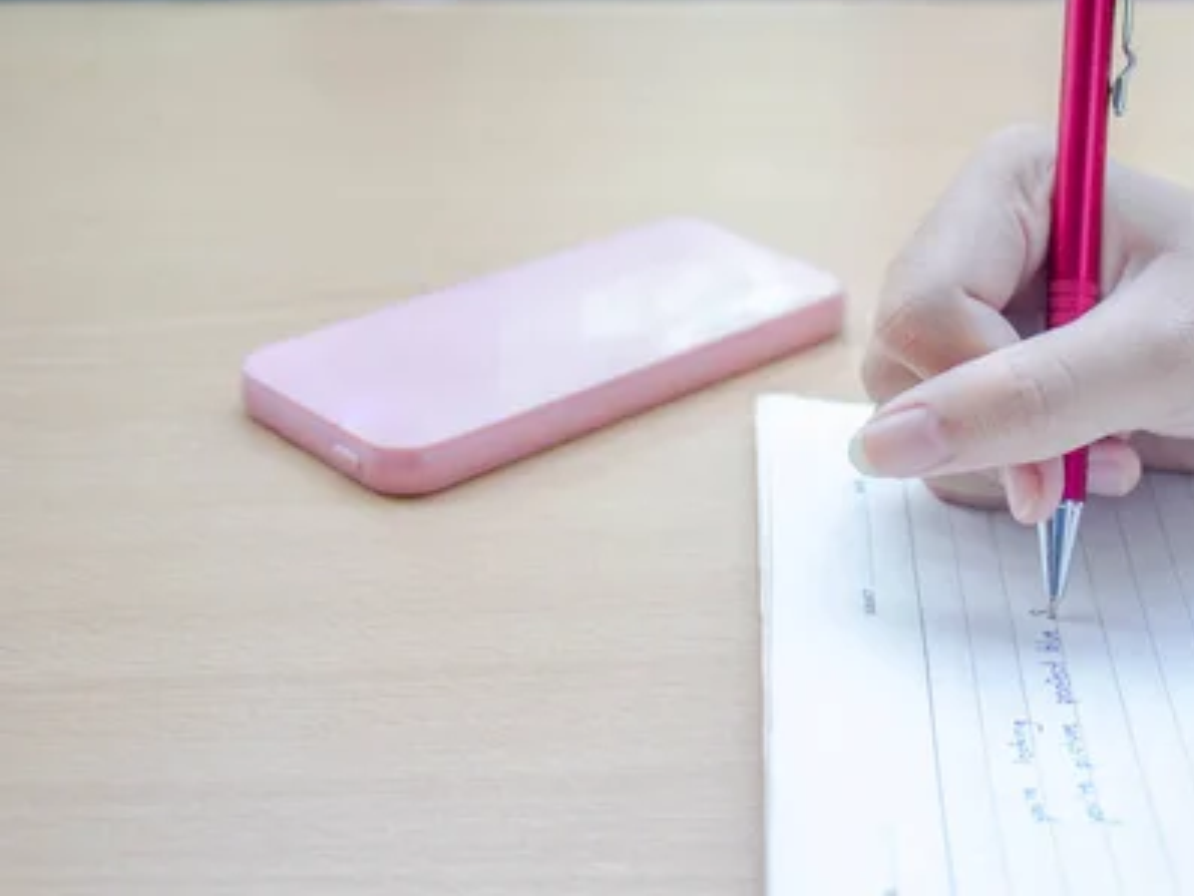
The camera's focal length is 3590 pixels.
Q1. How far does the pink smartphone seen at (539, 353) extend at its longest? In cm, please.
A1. 11.8

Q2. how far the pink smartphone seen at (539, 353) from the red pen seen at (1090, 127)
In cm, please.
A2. 12.9

